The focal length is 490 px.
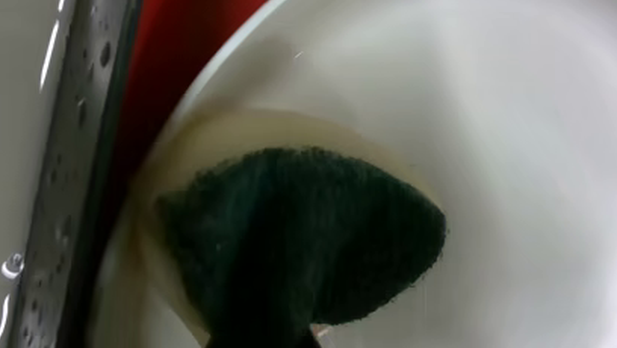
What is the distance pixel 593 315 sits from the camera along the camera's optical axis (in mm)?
160

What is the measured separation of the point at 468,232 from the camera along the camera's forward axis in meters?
0.13

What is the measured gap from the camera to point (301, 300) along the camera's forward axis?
0.08 metres

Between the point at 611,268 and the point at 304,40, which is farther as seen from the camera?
the point at 611,268

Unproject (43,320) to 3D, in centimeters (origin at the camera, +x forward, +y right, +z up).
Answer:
(8.7, -4.9, -2.7)

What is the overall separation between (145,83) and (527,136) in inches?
3.83

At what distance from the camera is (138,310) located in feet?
0.31

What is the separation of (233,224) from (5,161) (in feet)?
0.15

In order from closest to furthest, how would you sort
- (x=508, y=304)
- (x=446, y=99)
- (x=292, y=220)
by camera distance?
(x=292, y=220) → (x=446, y=99) → (x=508, y=304)

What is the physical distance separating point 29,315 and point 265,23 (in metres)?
0.07

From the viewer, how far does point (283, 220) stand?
0.08 m

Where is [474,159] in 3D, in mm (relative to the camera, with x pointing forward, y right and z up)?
(127, 41, 4)

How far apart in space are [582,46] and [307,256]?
0.327 feet

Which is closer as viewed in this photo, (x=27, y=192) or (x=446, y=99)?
(x=27, y=192)

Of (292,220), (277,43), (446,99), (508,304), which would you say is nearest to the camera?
(292,220)

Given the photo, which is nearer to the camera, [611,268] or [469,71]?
[469,71]

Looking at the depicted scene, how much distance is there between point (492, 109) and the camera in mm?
126

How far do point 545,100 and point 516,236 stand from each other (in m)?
0.04

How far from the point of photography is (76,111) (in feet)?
0.27

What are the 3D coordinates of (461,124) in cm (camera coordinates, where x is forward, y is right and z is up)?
(12.4, 3.7, 1.2)

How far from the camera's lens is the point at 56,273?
84 mm

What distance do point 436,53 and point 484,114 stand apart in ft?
0.07

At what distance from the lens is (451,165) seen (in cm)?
12.5
